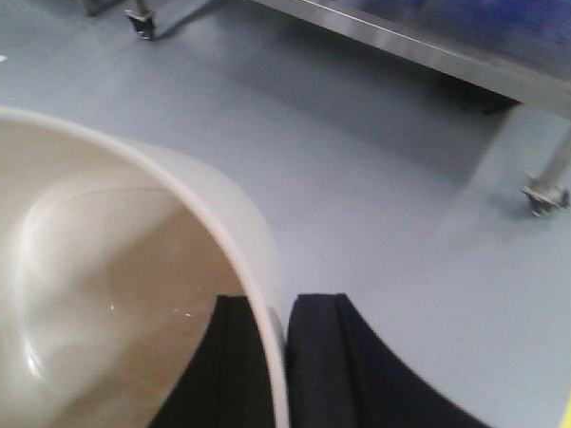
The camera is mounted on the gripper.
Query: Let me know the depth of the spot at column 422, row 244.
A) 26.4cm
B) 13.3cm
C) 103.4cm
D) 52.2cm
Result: C
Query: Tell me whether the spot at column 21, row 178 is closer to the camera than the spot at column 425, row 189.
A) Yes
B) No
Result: A
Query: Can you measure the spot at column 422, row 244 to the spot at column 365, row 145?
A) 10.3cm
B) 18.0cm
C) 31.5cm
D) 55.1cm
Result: D
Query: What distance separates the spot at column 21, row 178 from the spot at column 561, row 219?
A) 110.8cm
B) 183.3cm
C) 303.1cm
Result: A
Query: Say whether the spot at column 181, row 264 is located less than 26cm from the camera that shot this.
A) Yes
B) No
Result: A
